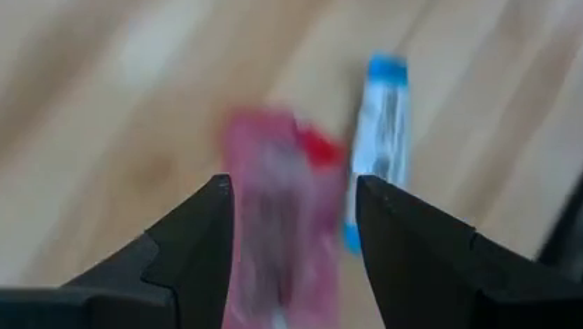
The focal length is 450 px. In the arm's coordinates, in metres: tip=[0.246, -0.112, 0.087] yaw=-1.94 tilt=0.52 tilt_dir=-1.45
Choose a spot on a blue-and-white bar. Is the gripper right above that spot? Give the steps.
Blue-and-white bar: at (378, 139)
Where the gripper would land: (183, 139)
Offset right in the picture ≈ 0.091 m
Offset up in the picture ≈ -0.005 m
Picture right, in the arm's axes = (cos(yaw), sin(yaw)) = (cos(-1.94), sin(-1.94)) = (-0.361, -0.933)
Picture up, in the arm's axes = (-sin(yaw), cos(yaw)) = (0.933, -0.361)
Move = offset right · picture right + offset up · picture up = 0.091 · (-0.361, -0.933) + (-0.005) · (0.933, -0.361) = (-0.038, -0.083) m
Target = tip + move = (0.246, -0.112) + (-0.038, -0.083) = (0.208, -0.195) m
Length of the move = √((-0.038)² + (-0.083)²) = 0.091 m
Lined up (within 0.02 m)? 0.091 ≥ 0.02, so no
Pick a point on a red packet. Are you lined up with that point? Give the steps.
Red packet: at (277, 230)
Where the gripper would land: (183, 139)
Offset right in the picture ≈ 0.043 m
Offset up in the picture ≈ -0.045 m
Picture right, in the arm's axes = (cos(yaw), sin(yaw)) = (cos(-1.94), sin(-1.94)) = (-0.361, -0.933)
Picture up, in the arm's axes = (-sin(yaw), cos(yaw)) = (0.933, -0.361)
Move = offset right · picture right + offset up · picture up = 0.043 · (-0.361, -0.933) + (-0.045) · (0.933, -0.361) = (-0.058, -0.024) m
Target = tip + move = (0.246, -0.112) + (-0.058, -0.024) = (0.188, -0.136) m
Length of the move = √((-0.058)² + (-0.024)²) = 0.063 m
Lined up (within 0.02 m)? 0.063 ≥ 0.02, so no
